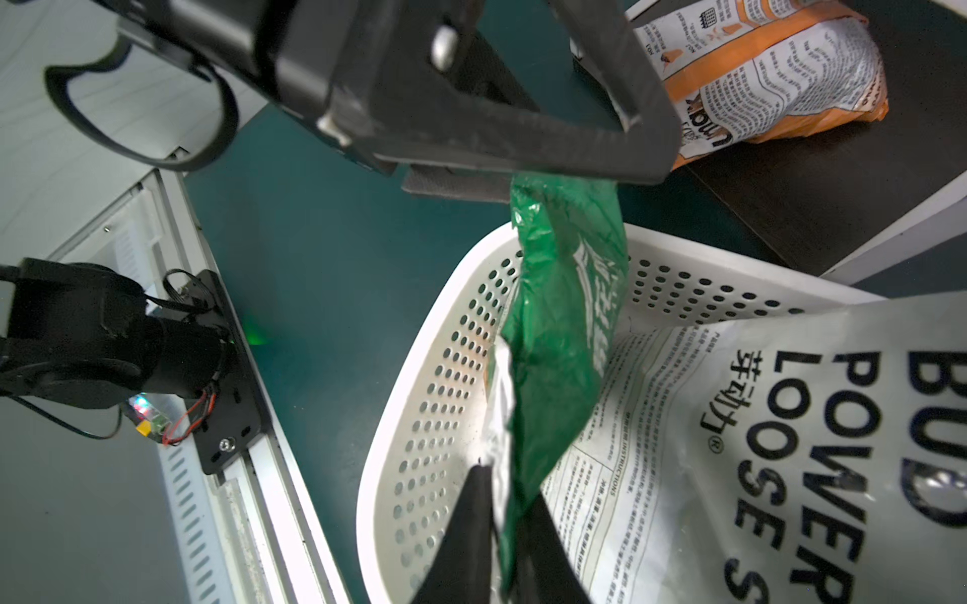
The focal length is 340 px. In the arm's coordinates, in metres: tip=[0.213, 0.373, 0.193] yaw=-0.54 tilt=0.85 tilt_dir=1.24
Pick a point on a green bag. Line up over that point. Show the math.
Green bag: pixel (569, 309)
Where the gripper would land: (546, 456)
Error right in the picture ≈ 0.025 m
Error up in the picture ≈ 0.048 m
Picture right, in the arm's axes = (cos(yaw), sin(yaw)) = (cos(-0.54), sin(-0.54)) = (0.858, -0.514)
Picture up, in the arm's axes = (-sin(yaw), cos(yaw)) = (0.514, 0.858)
Move = error right × picture right + error up × picture up = 0.025 × (0.858, -0.514) + 0.048 × (0.514, 0.858) = (0.046, 0.028) m
Target = tip + move = (0.213, 0.373) + (0.046, 0.028) = (0.259, 0.401) m
Distance to move = √(0.046² + 0.028²) = 0.054 m
Lined up before moving (within 0.02 m)? 0.054 ≥ 0.02, so no
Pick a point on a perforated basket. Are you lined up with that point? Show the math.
Perforated basket: pixel (700, 284)
Where the gripper would land: (546, 456)
Error right in the picture ≈ 0.096 m
Error up in the picture ≈ 0.087 m
Picture right, in the arm's axes = (cos(yaw), sin(yaw)) = (cos(-0.54), sin(-0.54)) = (0.858, -0.514)
Picture up, in the arm's axes = (-sin(yaw), cos(yaw)) = (0.514, 0.858)
Move = error right × picture right + error up × picture up = 0.096 × (0.858, -0.514) + 0.087 × (0.514, 0.858) = (0.127, 0.025) m
Target = tip + move = (0.213, 0.373) + (0.127, 0.025) = (0.340, 0.398) m
Distance to move = √(0.127² + 0.025²) = 0.129 m
Lined up (within 0.02 m)? 0.129 ≥ 0.02, so no
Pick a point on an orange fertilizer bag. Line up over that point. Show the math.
Orange fertilizer bag: pixel (767, 70)
Where the gripper would land: (546, 456)
Error right in the picture ≈ 0.177 m
Error up in the picture ≈ 0.246 m
Picture right, in the arm's axes = (cos(yaw), sin(yaw)) = (cos(-0.54), sin(-0.54)) = (0.858, -0.514)
Picture up, in the arm's axes = (-sin(yaw), cos(yaw)) = (0.514, 0.858)
Move = error right × picture right + error up × picture up = 0.177 × (0.858, -0.514) + 0.246 × (0.514, 0.858) = (0.278, 0.120) m
Target = tip + move = (0.213, 0.373) + (0.278, 0.120) = (0.491, 0.493) m
Distance to move = √(0.278² + 0.120²) = 0.303 m
Lined up before moving (within 0.02 m)? 0.303 ≥ 0.02, so no
